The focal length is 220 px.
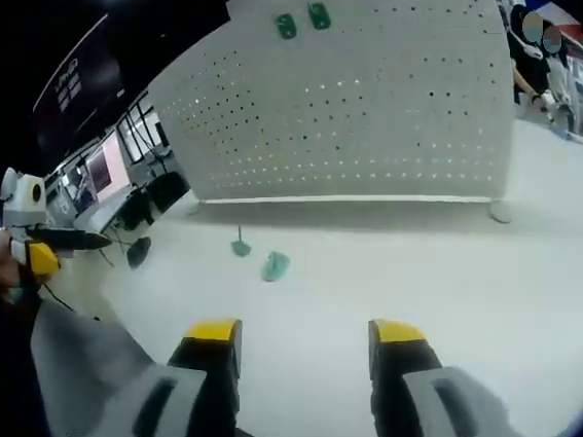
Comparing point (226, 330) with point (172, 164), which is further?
point (172, 164)

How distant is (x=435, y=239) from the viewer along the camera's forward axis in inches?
9.98

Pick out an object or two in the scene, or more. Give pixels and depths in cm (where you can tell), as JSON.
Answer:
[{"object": "pegboard", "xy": [370, 101], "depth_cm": 26.1}, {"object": "loose hooks", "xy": [241, 246], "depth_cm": 36.1}, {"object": "mounted bases", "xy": [319, 15]}]

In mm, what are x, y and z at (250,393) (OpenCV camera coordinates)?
(-44, 176, 165)

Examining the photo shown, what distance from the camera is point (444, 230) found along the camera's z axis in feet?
0.848

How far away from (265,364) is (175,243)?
371 mm

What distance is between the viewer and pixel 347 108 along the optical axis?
0.283 meters

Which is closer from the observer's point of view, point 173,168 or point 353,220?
point 353,220

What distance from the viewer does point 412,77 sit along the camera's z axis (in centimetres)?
21.2

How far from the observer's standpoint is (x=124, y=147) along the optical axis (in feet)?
15.691

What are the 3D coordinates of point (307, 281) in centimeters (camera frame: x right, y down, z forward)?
(2.1, 8.0, 27.0)

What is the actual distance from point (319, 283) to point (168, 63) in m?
5.256

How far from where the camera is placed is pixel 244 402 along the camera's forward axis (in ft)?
0.515

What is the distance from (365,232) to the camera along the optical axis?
31.0 cm

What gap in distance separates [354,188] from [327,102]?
0.155 metres

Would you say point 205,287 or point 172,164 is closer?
point 205,287

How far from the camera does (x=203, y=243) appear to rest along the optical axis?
1.370 ft

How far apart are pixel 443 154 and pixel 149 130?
639.1cm
